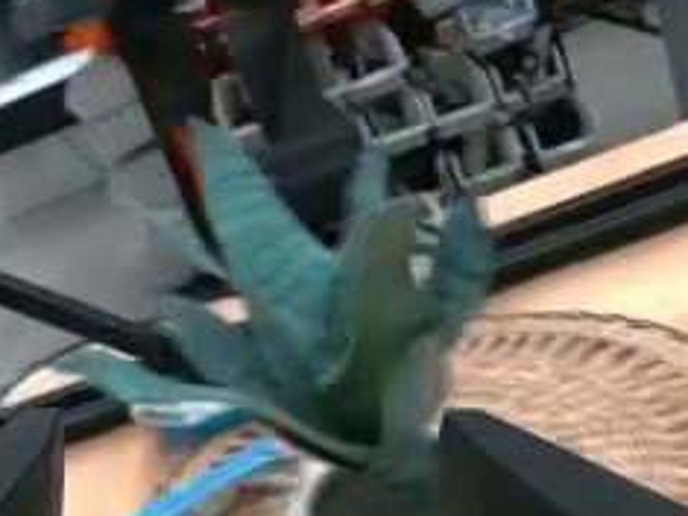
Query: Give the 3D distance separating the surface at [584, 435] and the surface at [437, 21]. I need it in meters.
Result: ~1.888 meters.
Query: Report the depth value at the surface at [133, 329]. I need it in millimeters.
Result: ~707 millimeters.
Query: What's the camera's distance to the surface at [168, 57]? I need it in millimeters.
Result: ~447 millimeters.
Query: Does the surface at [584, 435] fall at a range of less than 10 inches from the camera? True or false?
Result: False.
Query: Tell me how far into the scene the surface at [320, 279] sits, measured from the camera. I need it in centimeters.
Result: ~40.4 centimeters.
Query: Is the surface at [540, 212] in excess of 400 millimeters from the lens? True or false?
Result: True.
